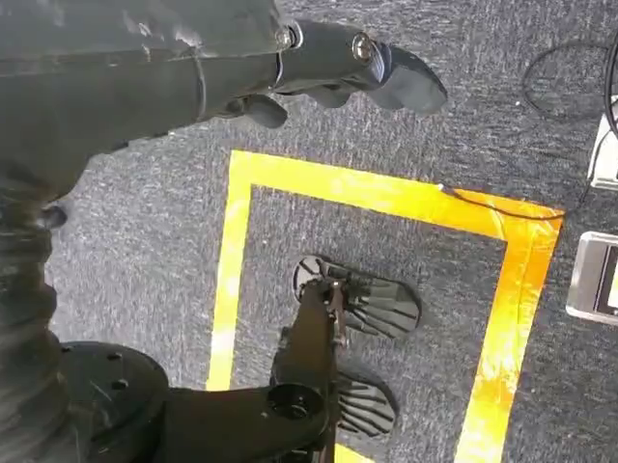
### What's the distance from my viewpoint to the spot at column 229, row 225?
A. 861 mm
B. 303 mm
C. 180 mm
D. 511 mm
A.

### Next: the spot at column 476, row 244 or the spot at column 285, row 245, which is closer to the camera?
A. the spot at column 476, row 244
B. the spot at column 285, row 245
A.

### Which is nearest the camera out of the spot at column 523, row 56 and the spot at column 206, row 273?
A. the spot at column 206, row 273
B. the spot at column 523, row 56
B.

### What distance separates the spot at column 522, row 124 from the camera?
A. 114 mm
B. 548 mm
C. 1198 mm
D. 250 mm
B.

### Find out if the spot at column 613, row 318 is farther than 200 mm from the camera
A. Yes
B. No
A.

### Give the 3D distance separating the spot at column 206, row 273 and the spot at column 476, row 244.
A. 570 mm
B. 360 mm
A.

